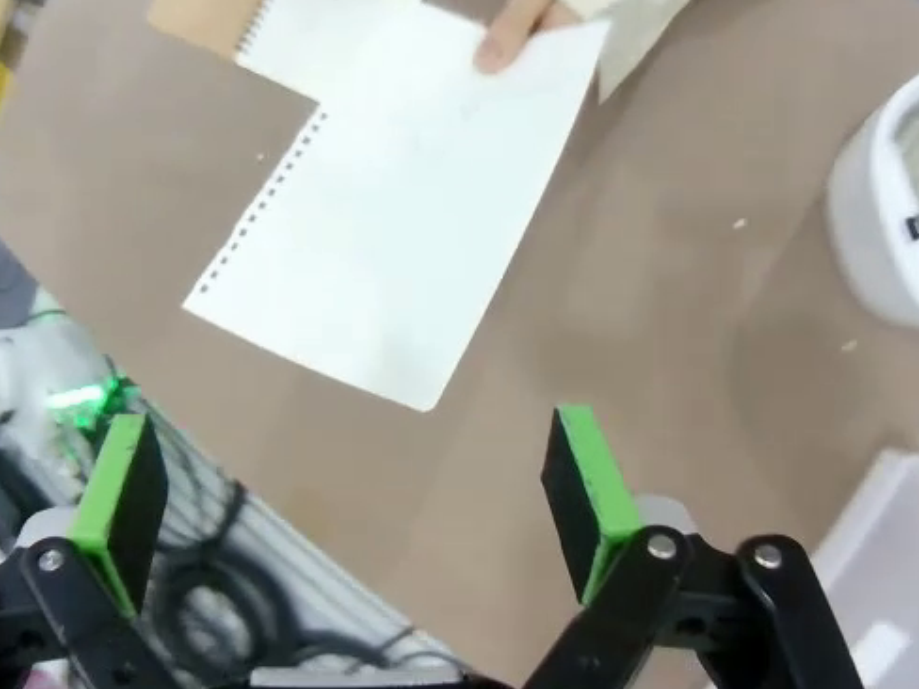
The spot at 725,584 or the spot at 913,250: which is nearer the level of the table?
The spot at 913,250
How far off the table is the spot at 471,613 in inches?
About 0.0 inches
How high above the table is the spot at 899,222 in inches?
About 5.2 inches
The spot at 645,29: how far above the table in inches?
About 2.2 inches
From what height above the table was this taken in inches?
About 17.9 inches
